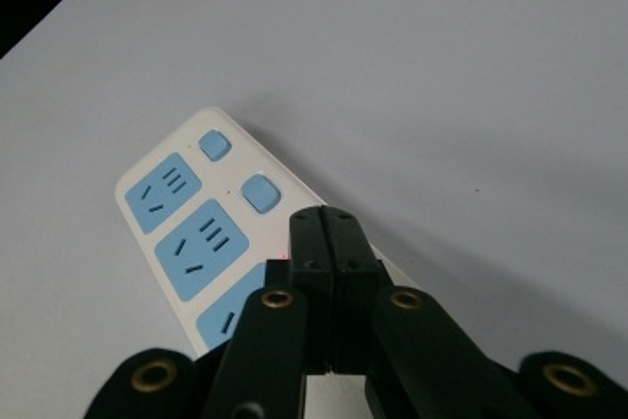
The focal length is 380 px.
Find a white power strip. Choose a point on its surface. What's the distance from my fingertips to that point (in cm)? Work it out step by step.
Where the fingertips would meet: at (310, 230), depth ≈ 11.2 cm
White power strip: at (209, 195), depth ≈ 16.5 cm
Forward = object depth - fingertip depth = 16.5 - 11.2 = 5.3 cm
Right of the fingertips ≈ -3.9 cm
Down from the fingertips ≈ -1.2 cm
Distance = sqrt(forward^2 + right^2 + down^2) = sqrt(5.3^2 + (-3.9)^2 + (-1.2)^2) = 6.7 cm
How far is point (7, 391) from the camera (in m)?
0.194
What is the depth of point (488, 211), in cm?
14.7
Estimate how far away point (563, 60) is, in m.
0.166
